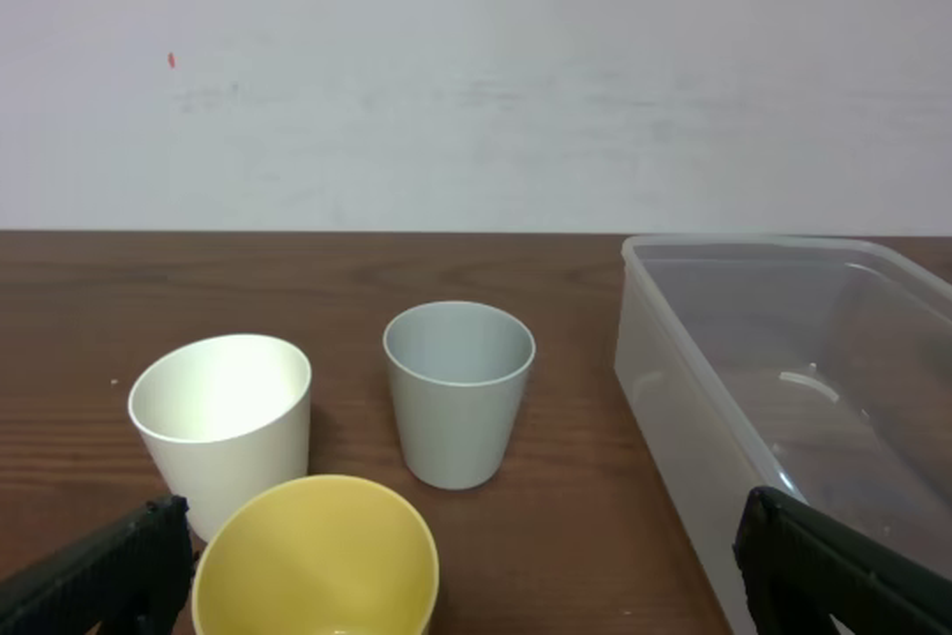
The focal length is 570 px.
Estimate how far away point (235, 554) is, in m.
0.20
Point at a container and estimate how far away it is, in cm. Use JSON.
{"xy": [795, 341], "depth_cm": 41.2}
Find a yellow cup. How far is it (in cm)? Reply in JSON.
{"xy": [318, 565], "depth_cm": 22.6}
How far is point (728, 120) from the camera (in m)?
0.55
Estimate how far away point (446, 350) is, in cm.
33.0
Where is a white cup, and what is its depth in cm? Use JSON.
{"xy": [221, 397], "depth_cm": 29.3}
